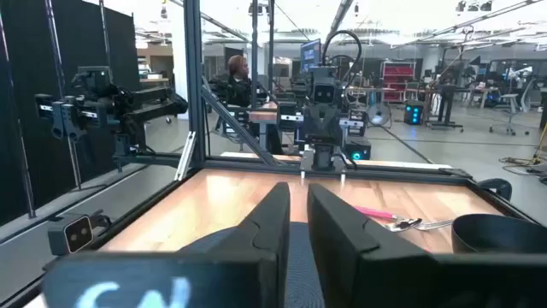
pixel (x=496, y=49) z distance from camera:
4.0 metres
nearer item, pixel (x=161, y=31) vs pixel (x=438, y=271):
pixel (x=438, y=271)
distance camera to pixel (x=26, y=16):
1.8 metres
